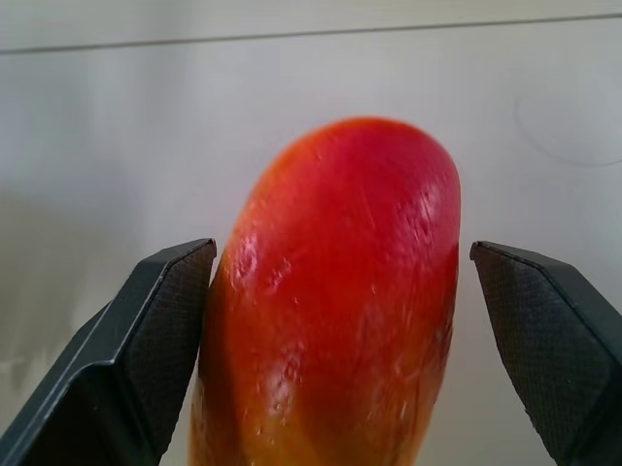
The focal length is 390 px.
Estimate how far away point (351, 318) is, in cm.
6.7
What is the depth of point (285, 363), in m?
0.07
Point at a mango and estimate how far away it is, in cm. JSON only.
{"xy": [340, 301], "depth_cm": 6.8}
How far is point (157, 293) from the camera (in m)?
0.07
